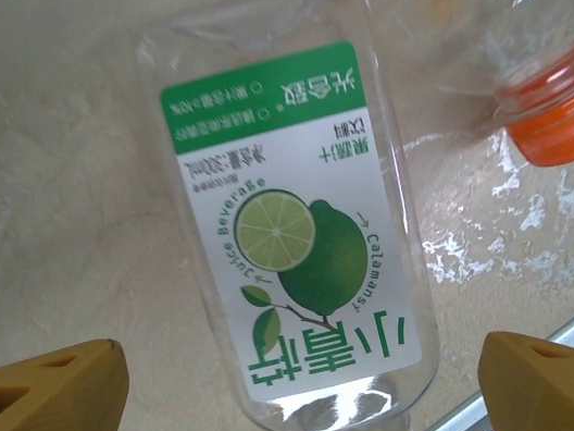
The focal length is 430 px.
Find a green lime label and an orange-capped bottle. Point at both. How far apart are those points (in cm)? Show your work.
Green lime label: at (295, 235), depth ≈ 11.6 cm
Orange-capped bottle: at (561, 121), depth ≈ 11.3 cm
Gap in the image plane ≈ 7.8 cm
Depth gap = 11.6 - 11.3 = 0.3 cm
Straight-line distance = √(gap in the image plane² + depth gap²) = √(7.8² + 0.3²) = 7.8 cm
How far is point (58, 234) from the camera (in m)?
0.155
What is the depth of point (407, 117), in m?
0.152
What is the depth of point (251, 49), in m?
0.110
